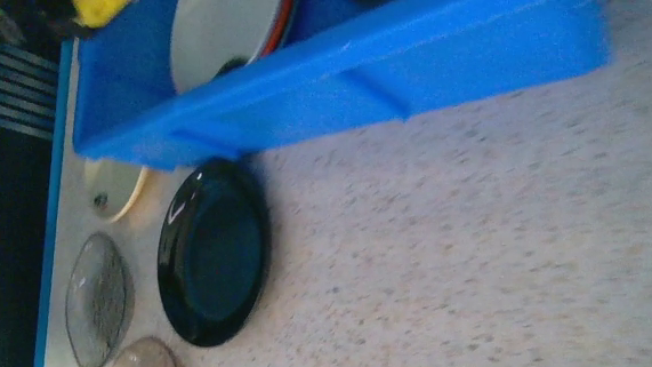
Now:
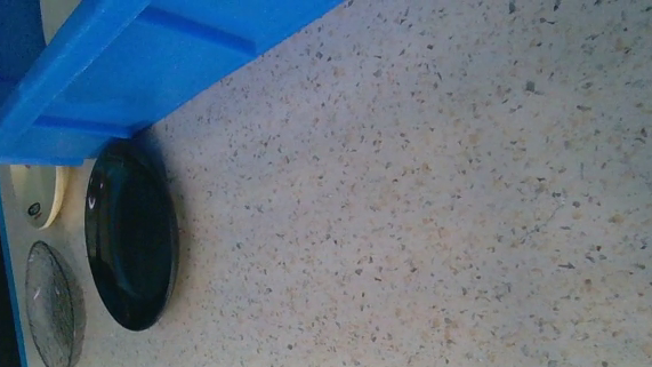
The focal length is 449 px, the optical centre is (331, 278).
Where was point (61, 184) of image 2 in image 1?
[140, 184]
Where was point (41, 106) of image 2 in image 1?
[188, 122]
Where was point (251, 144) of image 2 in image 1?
[374, 197]
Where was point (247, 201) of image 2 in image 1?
[355, 250]
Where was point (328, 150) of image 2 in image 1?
[462, 223]
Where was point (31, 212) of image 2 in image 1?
[97, 202]
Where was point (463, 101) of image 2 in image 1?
[627, 213]
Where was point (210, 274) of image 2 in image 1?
[294, 310]
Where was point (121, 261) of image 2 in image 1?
[192, 273]
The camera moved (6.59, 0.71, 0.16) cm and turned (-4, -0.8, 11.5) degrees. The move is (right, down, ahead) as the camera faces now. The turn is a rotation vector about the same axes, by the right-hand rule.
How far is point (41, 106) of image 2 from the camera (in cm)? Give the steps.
Same point in image 1: (188, 122)
Lens distortion: small
Without the rotation = (188, 122) rotated by (4, 0.8, -11.5) degrees = (159, 119)
Disparity in x = 159 − 41 = 118 px
Pixels from centre = 159 − 331 = -172 px
Depth = (focal length × move right − pixels from centre × move ahead) ÷ disparity = (449 × 6.59 − (-172) × 0.16) ÷ 118 = (2958.91 − (-27.52)) ÷ 118 = 2986.43 ÷ 118 = 25.3 cm
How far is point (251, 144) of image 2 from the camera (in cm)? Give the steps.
Same point in image 1: (374, 197)
Lens distortion: small
Without the rotation = (374, 197) rotated by (4, 0.8, -11.5) degrees = (361, 157)
Disparity in x = 361 − 251 = 110 px
Pixels from centre = 361 − 331 = 30 px
Depth = (focal length × move right − pixels from centre × move ahead) ÷ disparity = (449 × 6.59 − 30 × 0.16) ÷ 110 = (2958.91 − 4.8) ÷ 110 = 2954.11 ÷ 110 = 26.9 cm
